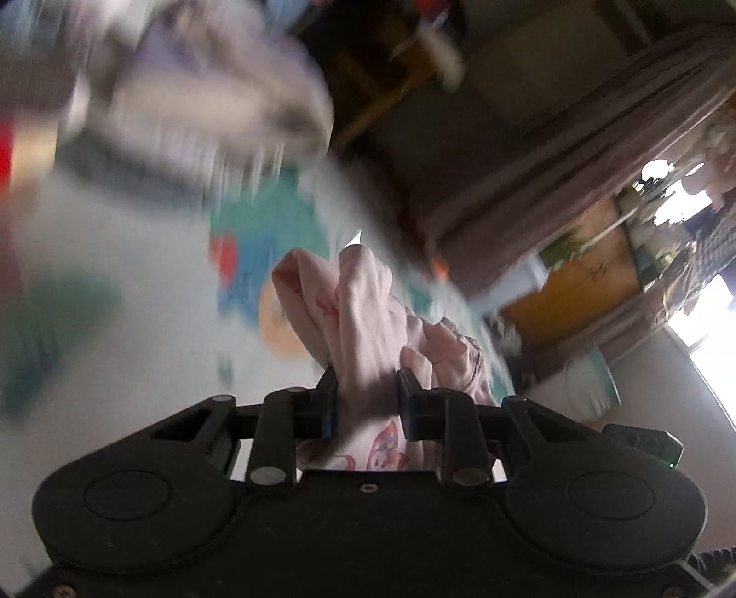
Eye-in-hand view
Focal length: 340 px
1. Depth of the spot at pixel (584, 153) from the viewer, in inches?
It's roughly 31.5 inches from the lens.
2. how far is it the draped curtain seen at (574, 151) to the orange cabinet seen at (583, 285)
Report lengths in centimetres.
It comes to 111.3 centimetres.
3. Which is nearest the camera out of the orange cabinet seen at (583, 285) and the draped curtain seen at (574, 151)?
The draped curtain.
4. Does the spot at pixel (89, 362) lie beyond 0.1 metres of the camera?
yes
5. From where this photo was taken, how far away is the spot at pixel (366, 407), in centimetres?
Roughly 12.8 centimetres.
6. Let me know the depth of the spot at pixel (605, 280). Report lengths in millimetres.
1653 millimetres.
